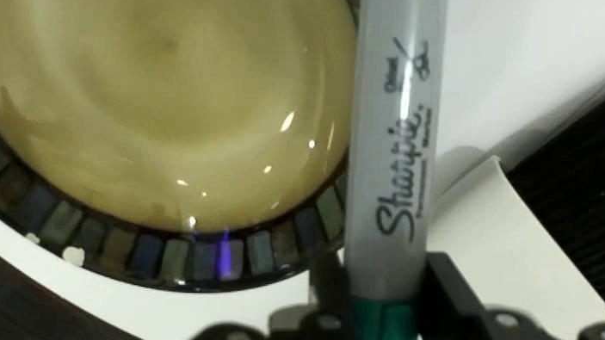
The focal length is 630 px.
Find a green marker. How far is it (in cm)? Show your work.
Position in the image: (395, 110)
Edges: (349, 154), (433, 160)
Size in the image = sqrt((433 - 349)^2 + (160 - 154)^2) = 84 px
Physical size: about 2.0 cm
Depth = focal length * physical size / size in the image = 630 * 2.0 / 84 = 15.0 cm
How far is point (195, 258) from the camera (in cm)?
30.4
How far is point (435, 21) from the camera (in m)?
0.14
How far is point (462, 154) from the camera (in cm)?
28.9
